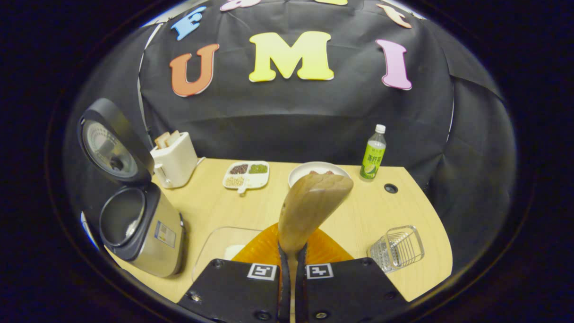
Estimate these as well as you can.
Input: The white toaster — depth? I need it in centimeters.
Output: 40.5 cm
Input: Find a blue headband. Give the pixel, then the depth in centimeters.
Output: not in view
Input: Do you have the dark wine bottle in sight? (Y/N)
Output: N
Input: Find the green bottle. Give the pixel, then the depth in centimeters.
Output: <372, 153>, 42.0 cm
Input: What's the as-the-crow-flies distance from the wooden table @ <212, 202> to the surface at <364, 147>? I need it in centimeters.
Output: 68.3 cm
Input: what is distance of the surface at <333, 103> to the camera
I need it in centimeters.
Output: 57.0 cm
